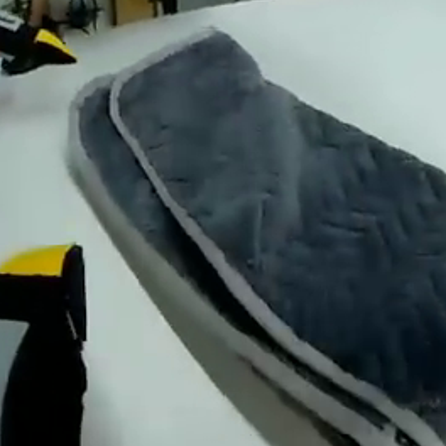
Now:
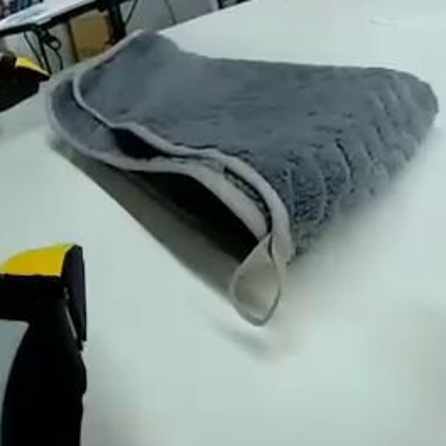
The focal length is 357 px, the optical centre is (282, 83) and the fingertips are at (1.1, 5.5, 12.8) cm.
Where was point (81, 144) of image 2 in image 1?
[115, 207]
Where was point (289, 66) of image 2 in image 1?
[419, 166]
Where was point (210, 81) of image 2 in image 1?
[309, 152]
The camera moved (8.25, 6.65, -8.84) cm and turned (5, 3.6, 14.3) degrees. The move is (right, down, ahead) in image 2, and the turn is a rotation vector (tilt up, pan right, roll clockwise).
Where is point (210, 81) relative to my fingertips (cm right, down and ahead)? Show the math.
Match in image 1: (309, 152)
Lens distortion: small
Without the rotation = (309, 152) rotated by (-5, -3.6, -14.3) degrees = (307, 178)
Parallax in x = 307 - 210 = 97 px
Pixels from centre = 307 - 282 = 25 px
Depth = (focal length * move right - pixels from centre * move ahead) / parallax = (357 * 8.25 - 25 * (-8.84)) / 97 = (2945.25 - (-221)) / 97 = 3166.25 / 97 = 32.6 cm
Right of the camera = (x - centre x) * depth / focal length = (210 - 282) * 32.6 / 357 = -6.6 cm
Down from the camera = (y - centre y) * depth / focal length = (81 - 83) * 32.6 / 357 = -0.2 cm
From the fingertips = (right, down, depth) - fingertips = (-6.6, -0.2, 32.6) - (1.1, 5.5, 12.8) = (-7.7, -5.7, 19.8) cm
Between the fingers? no
